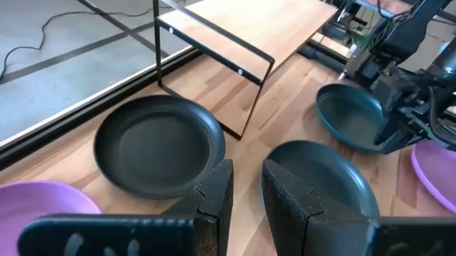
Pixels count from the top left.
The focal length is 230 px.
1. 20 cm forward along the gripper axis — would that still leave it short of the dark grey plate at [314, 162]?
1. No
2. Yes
2
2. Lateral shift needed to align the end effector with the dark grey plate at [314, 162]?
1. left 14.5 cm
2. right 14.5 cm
2
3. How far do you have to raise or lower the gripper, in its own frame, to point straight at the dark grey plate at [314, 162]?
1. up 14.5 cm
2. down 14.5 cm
2
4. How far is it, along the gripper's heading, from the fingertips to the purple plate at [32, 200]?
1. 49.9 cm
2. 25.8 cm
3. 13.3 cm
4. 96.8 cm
3
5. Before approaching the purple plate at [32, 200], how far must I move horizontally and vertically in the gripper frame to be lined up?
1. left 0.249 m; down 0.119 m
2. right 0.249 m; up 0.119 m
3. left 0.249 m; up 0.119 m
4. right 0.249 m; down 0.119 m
1
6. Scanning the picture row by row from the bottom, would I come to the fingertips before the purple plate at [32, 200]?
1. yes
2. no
2
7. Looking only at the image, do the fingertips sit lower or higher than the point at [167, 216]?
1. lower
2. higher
2
